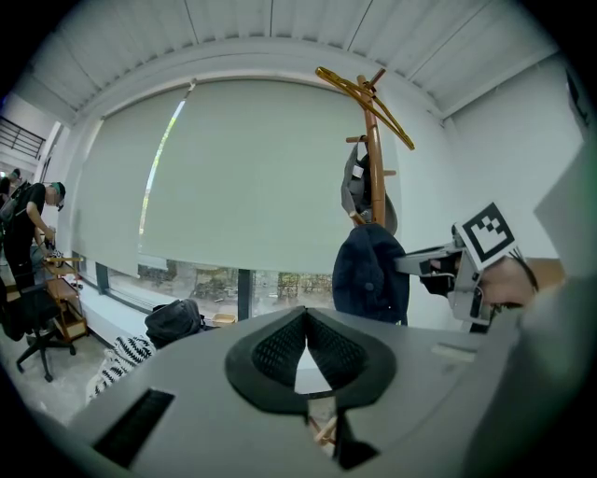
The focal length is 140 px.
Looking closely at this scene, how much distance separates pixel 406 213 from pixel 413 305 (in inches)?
25.26

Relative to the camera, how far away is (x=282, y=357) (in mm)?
72

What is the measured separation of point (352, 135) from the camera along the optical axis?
95.9 cm

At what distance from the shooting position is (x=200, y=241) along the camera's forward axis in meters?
0.771

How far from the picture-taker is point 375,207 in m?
0.310

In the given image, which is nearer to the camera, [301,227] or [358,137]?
[358,137]

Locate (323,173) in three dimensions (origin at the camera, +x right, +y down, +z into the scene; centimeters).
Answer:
(15.0, -44.2, 89.9)

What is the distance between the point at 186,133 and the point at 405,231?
5.707 ft

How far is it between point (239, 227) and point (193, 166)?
0.568m

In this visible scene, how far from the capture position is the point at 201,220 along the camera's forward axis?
0.776 metres

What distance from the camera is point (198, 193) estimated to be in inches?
30.58

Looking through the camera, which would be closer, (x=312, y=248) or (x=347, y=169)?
(x=347, y=169)

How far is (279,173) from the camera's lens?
2.805ft

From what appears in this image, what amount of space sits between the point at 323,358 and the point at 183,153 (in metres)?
1.317

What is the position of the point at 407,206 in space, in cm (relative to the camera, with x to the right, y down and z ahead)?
(68.5, -20.4, 77.6)

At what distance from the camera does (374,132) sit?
1.019 ft
